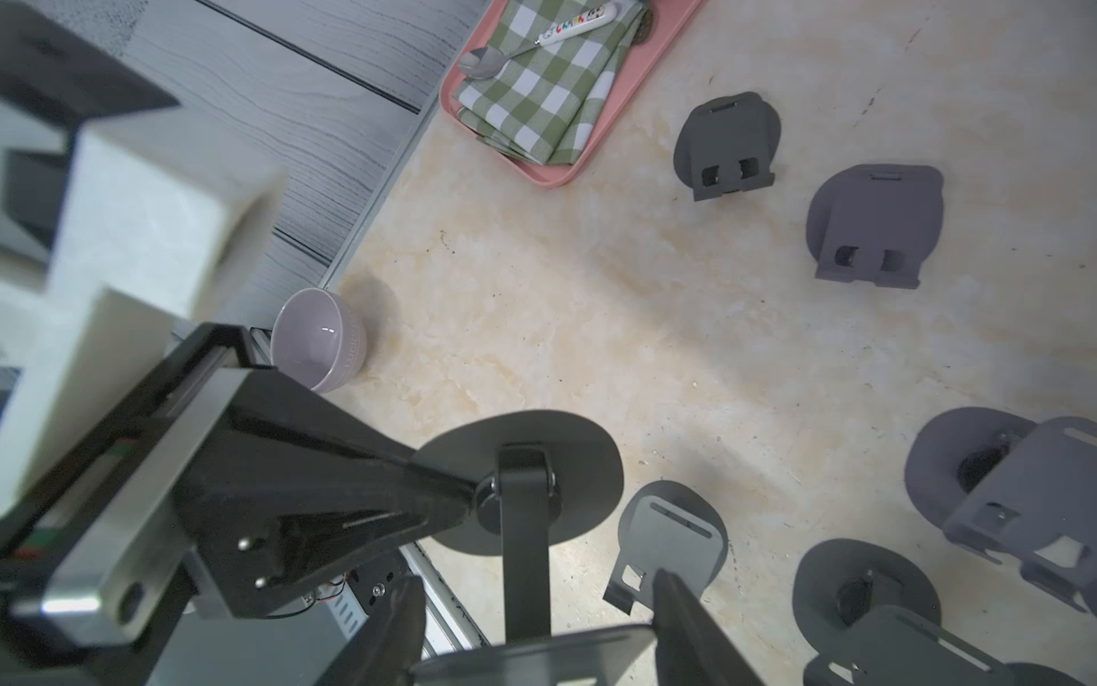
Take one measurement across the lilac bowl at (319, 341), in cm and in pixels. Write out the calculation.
Physical span ≈ 11.5 cm
Opposite edges: (278, 314), (362, 366)
Span in the image = √((362 − 278)² + (366 − 314)²) = 99 px
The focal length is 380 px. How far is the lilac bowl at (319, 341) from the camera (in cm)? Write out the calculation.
Distance = focal length × physical span ÷ span in the image = 380 × 11.5 ÷ 99 = 44.1 cm
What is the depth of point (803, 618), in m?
0.279
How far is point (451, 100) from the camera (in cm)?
45.3
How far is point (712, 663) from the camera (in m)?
0.065
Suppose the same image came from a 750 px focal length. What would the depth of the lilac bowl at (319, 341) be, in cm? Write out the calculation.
Distance = focal length × physical span ÷ span in the image = 750 × 11.5 ÷ 99 = 87.1 cm
